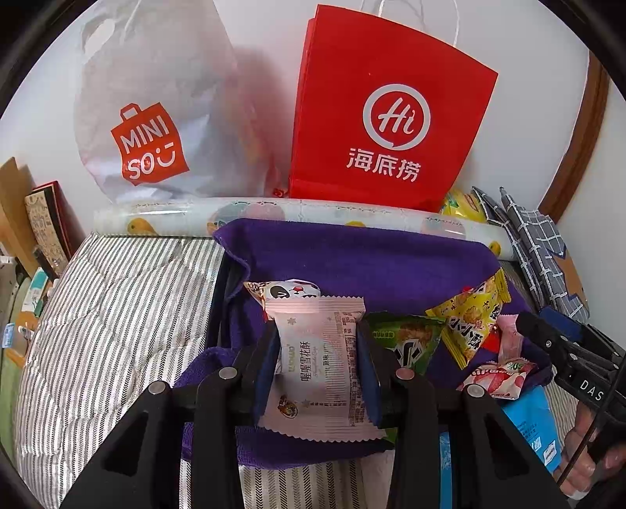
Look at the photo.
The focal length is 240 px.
farther from viewpoint the spot at pixel (458,406) vs the spot at pixel (195,375):
The spot at pixel (195,375)
lens-to-spot at pixel (384,307) distance:
22.3 cm
real distance the spot at pixel (362,442) to the spot at pixel (384,307):
13.6 cm
farther item, the spot at pixel (409,450) vs the spot at pixel (354,99):
The spot at pixel (354,99)
